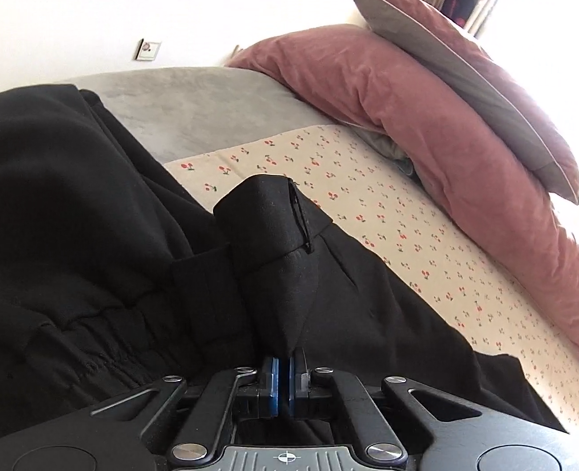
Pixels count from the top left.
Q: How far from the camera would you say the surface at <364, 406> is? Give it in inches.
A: 2.9
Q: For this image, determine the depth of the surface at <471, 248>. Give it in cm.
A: 52.9
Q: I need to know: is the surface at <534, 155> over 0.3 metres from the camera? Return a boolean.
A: true
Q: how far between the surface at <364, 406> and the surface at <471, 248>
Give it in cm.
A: 54.7
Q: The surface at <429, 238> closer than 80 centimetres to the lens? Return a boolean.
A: true
